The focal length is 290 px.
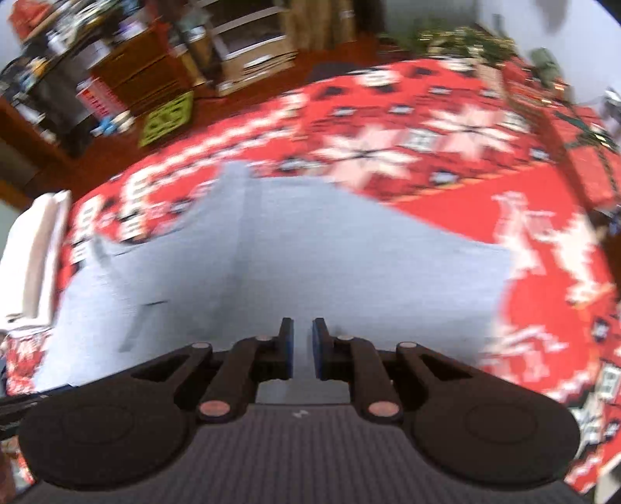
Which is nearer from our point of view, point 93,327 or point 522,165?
point 522,165

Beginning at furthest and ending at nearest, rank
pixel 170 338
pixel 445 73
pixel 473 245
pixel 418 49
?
pixel 418 49, pixel 445 73, pixel 170 338, pixel 473 245

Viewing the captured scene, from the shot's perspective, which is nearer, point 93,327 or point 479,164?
point 479,164

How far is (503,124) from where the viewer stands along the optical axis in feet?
0.839

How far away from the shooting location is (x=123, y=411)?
0.159 ft

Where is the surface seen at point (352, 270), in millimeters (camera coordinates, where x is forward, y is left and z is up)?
(239, -44, -12)

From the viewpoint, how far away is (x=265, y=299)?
252mm

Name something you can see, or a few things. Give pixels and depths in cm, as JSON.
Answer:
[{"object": "patterned cloth", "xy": [427, 128], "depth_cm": 28.2}, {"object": "yellow-green crate", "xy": [167, 116], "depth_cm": 132.4}]

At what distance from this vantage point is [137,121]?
1.540 meters

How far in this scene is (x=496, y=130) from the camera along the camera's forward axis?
0.255m

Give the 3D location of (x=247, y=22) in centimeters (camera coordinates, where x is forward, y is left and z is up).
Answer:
(132.3, 32.9, 144.2)

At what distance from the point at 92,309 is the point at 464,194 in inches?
18.15

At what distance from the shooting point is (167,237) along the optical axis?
12.03 inches

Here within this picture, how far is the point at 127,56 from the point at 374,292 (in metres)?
1.870

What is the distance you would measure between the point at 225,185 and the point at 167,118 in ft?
4.491

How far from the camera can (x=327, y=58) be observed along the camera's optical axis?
1243 millimetres

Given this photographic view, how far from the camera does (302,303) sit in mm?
240

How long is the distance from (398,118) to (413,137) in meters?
0.035
